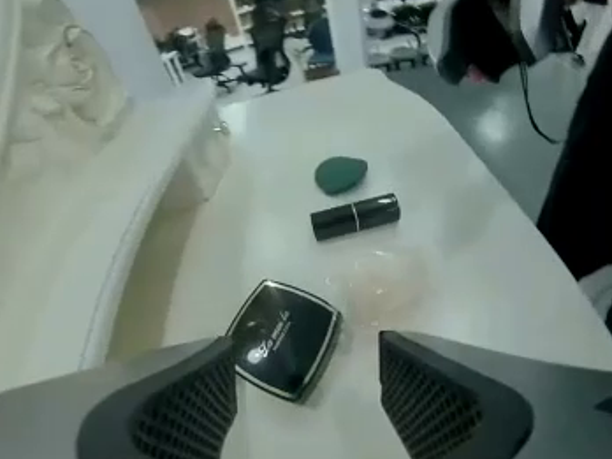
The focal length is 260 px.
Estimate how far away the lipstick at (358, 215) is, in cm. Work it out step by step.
Actual span ≈ 7.4 cm
Edges: (312, 227), (397, 206)
Span in the image = sqrt((397 - 312)^2 + (227 - 206)^2) = 88 px
Distance from the camera = focal length * actual span / span in the image = 260 * 7.4 / 88 = 21.9 cm
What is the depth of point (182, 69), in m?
3.882
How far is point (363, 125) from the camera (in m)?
0.347
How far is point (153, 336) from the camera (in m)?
0.195
